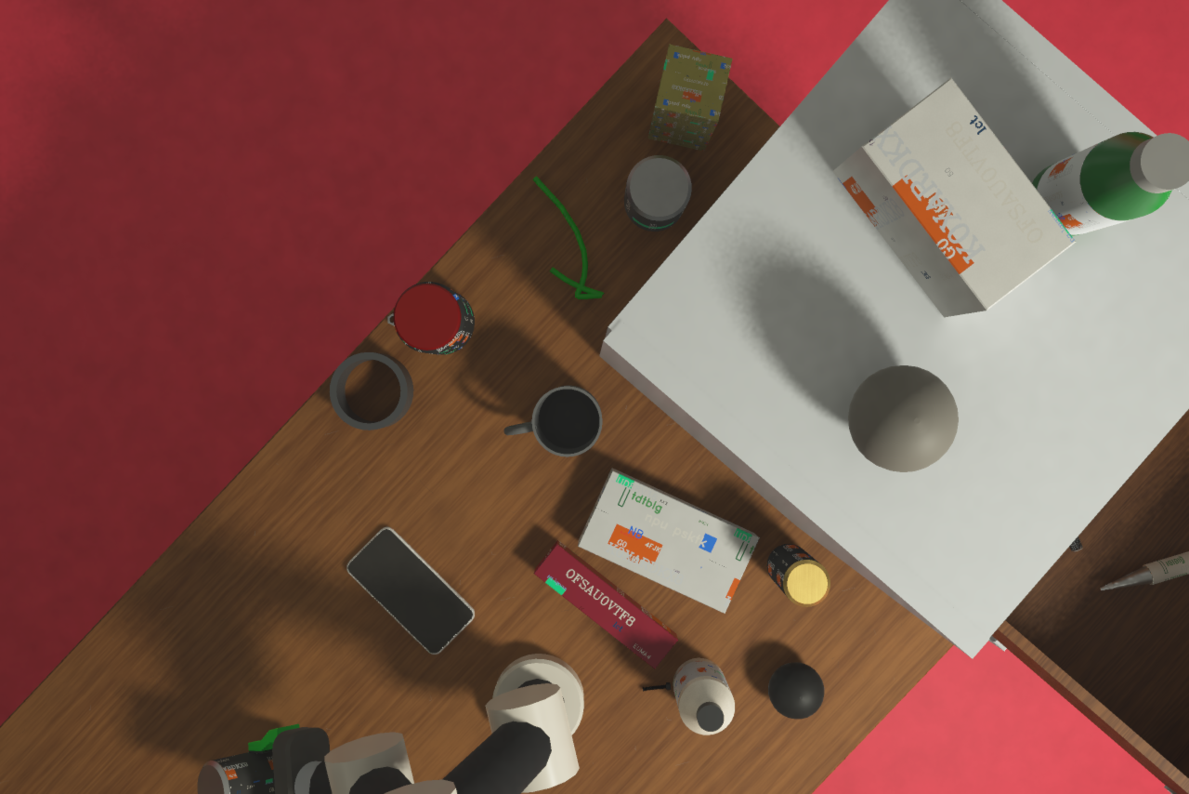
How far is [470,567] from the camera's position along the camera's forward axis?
1467 millimetres

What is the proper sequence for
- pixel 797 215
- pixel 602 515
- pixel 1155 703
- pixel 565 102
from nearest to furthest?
pixel 797 215 → pixel 1155 703 → pixel 602 515 → pixel 565 102

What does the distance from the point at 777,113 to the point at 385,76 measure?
2.245 ft

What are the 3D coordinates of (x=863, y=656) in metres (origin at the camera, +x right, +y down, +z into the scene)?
(0.330, 0.319, 1.469)

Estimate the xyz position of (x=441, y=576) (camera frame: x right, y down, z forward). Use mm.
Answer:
(-187, 220, 1467)

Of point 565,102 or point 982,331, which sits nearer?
point 982,331

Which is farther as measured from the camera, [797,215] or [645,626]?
[645,626]

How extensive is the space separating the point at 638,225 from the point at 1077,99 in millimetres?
714

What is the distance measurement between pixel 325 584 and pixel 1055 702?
1334 mm

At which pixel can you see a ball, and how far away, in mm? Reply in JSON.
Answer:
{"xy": [903, 418], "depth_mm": 714}

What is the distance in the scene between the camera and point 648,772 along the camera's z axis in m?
1.472

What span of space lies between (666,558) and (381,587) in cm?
35.0

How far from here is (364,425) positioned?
141.6 centimetres

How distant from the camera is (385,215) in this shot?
2.079 metres

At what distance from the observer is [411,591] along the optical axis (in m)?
1.460

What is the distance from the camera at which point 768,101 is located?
2.075 meters

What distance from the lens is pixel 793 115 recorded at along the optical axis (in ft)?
2.547

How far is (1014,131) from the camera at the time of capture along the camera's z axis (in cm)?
77.7
